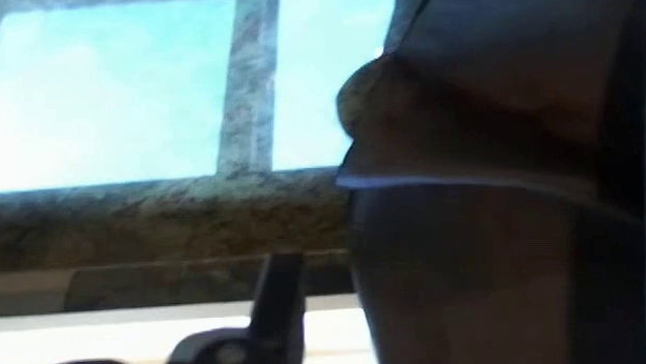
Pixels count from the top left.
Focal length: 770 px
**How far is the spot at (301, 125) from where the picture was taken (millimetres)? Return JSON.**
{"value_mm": 565}

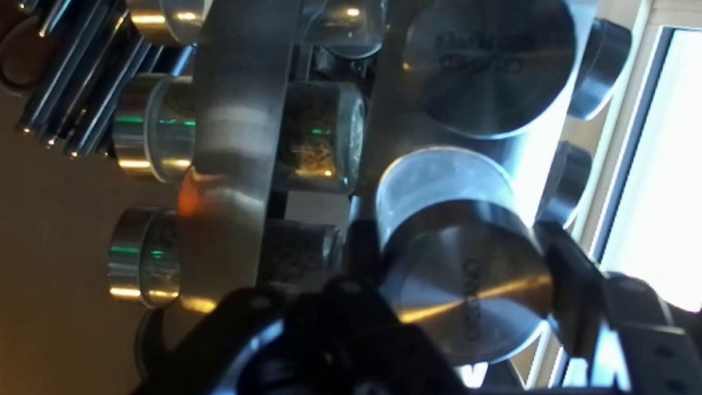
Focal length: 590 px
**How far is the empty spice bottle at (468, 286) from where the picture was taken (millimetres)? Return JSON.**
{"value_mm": 142}

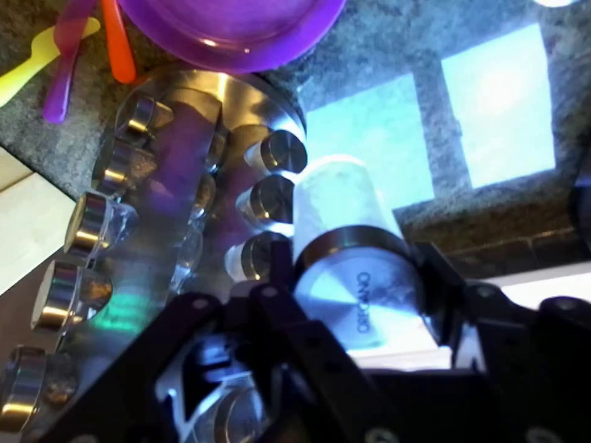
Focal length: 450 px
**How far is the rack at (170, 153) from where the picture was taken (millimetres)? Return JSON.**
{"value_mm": 354}

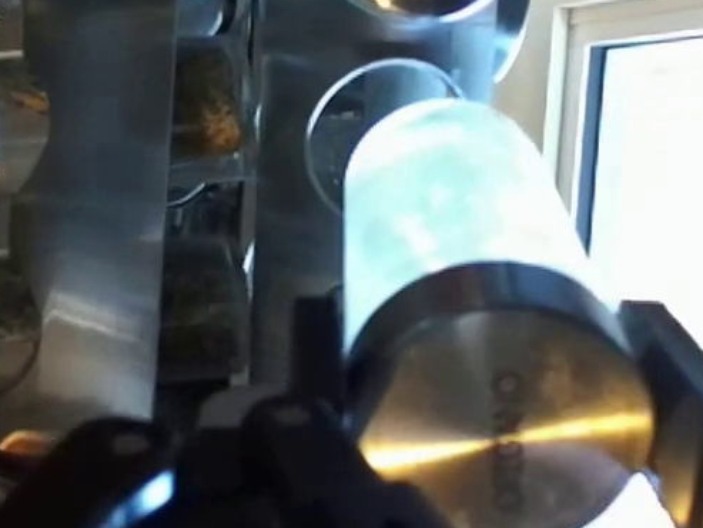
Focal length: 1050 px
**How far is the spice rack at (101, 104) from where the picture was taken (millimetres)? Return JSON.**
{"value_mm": 277}

